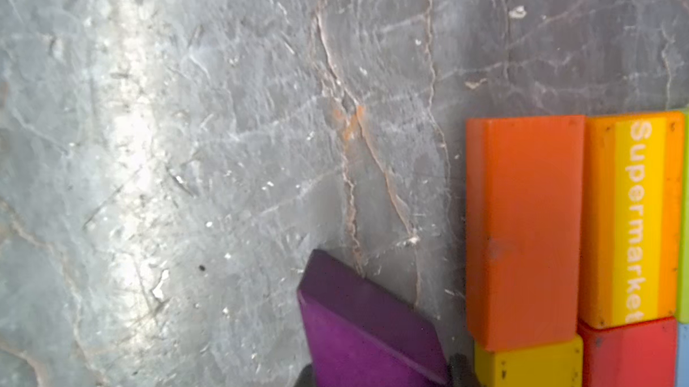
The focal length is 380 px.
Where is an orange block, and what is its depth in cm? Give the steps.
Location: (523, 154)
Edges: (524, 347), (525, 118)
Size in pixels = √((525 − 524)² + (347 − 118)²) = 229 px
Real size ≈ 5.9 cm
Depth = focal length × real size ÷ size in pixels = 380 × 5.9 ÷ 229 = 9.8 cm
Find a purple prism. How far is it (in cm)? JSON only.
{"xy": [376, 352], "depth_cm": 8.4}
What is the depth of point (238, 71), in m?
0.098
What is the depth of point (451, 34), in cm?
10.5
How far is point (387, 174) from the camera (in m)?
0.108
